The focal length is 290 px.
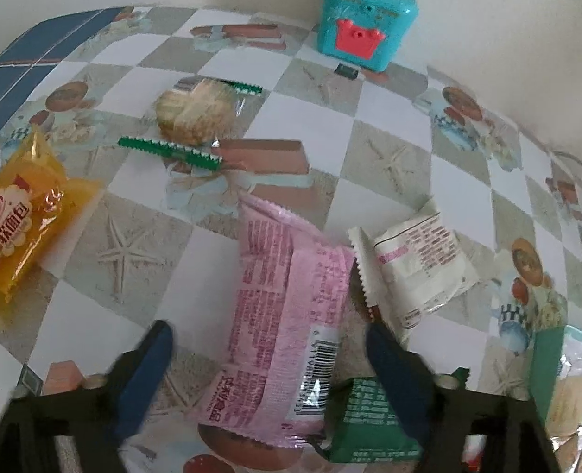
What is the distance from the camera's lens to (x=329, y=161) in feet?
0.580

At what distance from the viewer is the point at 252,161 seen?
0.168 meters

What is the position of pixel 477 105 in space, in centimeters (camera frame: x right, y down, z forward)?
(21.3, -14.7, 24.4)

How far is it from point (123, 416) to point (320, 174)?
15.8 cm

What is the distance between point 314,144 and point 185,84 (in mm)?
97

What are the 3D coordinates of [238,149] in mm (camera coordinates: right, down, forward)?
(-32, -55, 171)

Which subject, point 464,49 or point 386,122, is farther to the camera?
point 464,49

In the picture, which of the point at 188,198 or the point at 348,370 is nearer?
the point at 348,370

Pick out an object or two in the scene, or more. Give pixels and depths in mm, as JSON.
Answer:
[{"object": "checkered worktop", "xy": [380, 148], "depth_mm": 190}]

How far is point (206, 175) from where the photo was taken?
6.30 inches

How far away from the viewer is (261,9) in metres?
0.253

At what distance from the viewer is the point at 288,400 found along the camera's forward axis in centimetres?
9.1

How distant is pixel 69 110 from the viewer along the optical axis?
167 mm

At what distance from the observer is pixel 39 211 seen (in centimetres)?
10.5

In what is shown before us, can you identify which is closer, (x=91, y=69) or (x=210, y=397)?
(x=210, y=397)

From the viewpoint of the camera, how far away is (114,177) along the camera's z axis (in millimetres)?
151

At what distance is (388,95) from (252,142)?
0.137 meters

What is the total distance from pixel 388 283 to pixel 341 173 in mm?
77
